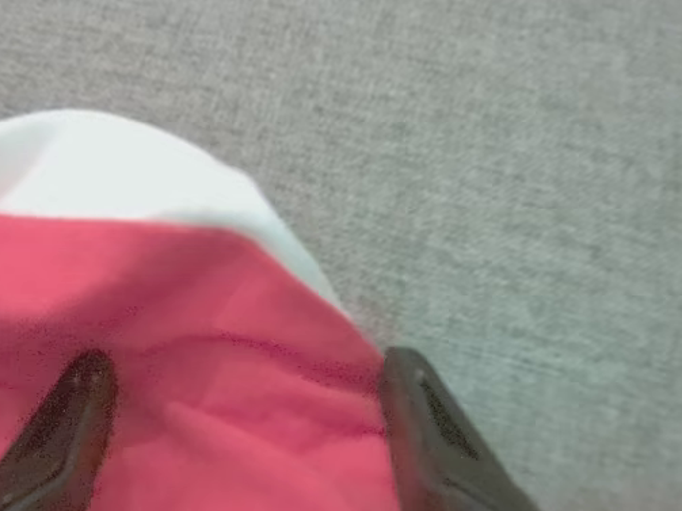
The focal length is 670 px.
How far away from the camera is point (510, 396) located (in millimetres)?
105

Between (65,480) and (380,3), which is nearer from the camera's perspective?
(65,480)

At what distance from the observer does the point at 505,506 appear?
0.08 metres

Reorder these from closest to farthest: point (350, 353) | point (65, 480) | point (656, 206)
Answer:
1. point (65, 480)
2. point (350, 353)
3. point (656, 206)

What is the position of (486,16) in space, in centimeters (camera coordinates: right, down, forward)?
(2.6, -4.4, 13.3)

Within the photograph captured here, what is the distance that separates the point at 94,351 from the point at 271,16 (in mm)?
72

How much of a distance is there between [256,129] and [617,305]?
2.57 inches

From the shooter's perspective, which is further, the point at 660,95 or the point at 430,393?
the point at 660,95

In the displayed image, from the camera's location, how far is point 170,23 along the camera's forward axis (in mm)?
127

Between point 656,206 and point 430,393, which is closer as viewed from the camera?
point 430,393

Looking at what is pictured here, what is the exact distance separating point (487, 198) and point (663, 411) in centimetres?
4.2

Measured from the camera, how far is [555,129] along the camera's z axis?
12.4 centimetres

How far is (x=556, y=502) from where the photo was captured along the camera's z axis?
3.90 inches

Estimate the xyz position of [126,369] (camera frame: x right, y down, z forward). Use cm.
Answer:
(-3.2, 1.7, 9.6)

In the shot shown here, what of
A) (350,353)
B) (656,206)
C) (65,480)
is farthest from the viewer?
(656,206)

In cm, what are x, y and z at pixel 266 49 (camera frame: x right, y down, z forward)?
(-1.4, -3.8, 12.6)

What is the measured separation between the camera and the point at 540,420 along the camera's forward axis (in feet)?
0.34

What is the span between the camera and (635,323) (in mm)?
111

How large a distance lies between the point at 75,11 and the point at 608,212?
10.3 cm

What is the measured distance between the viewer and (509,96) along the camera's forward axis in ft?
0.41

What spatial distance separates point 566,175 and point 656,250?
0.061ft

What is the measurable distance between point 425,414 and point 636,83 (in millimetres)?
76

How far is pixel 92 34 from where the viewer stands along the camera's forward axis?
4.90 inches
